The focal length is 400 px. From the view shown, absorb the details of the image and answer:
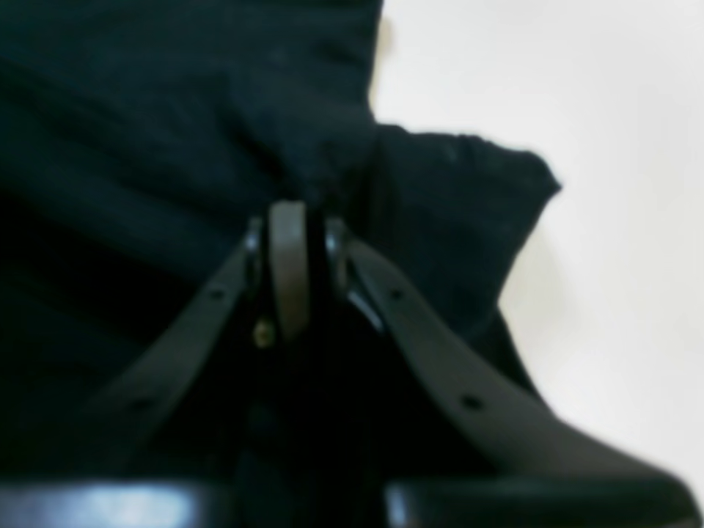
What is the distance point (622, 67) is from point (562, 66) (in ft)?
0.106

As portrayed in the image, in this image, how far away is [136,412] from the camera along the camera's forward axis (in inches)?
2.07

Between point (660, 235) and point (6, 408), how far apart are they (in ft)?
0.934

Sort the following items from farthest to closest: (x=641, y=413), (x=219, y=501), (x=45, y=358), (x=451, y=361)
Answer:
(x=641, y=413) > (x=45, y=358) > (x=451, y=361) > (x=219, y=501)

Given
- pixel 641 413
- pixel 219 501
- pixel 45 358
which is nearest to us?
pixel 219 501

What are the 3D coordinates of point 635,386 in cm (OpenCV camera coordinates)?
(12.2, 5.3, 18.7)

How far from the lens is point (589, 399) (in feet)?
0.596

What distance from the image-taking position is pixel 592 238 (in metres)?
0.201

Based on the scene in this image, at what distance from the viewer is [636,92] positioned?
22.1 centimetres

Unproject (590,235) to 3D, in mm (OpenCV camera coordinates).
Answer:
(111, -14, 201)

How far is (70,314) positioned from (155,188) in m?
0.056

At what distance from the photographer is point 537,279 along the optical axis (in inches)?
7.55

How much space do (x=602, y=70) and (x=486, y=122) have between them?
7.2 cm

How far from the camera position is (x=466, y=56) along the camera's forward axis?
0.213 meters

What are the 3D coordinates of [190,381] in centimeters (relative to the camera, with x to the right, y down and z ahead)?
(-2.5, 1.8, 5.9)

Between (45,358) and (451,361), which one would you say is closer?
(451,361)

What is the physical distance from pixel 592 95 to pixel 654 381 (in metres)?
0.140

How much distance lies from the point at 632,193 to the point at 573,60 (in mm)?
75

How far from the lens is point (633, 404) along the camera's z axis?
18.4 cm

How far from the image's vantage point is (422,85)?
0.206m

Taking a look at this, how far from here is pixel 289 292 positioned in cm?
9.9

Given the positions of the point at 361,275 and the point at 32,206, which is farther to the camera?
the point at 32,206
